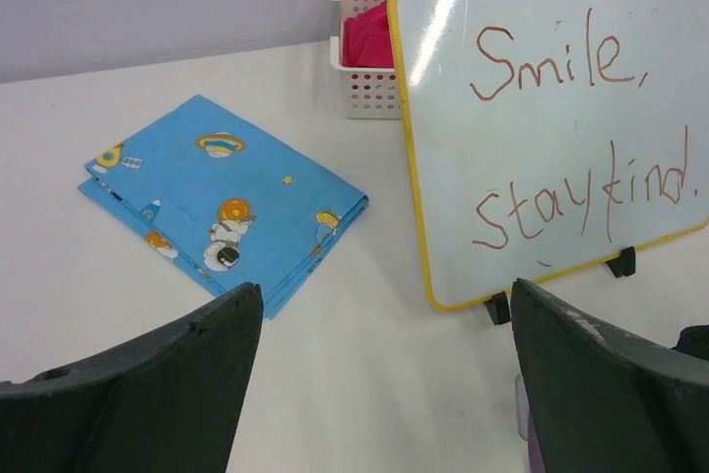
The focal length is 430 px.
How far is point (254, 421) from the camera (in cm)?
36.3
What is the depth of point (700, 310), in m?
0.437
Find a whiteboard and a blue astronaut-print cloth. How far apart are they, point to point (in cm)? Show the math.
Whiteboard: at (570, 96), depth ≈ 35.6 cm
Blue astronaut-print cloth: at (240, 209), depth ≈ 46.4 cm
Difference in the image plane ≈ 32.7 cm
Depth difference = 46.4 − 35.6 = 10.8 cm
Distance = √(difference in the image plane² + depth difference²) = √(32.7² + 10.8²) = 34.4 cm
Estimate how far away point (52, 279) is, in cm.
41.9
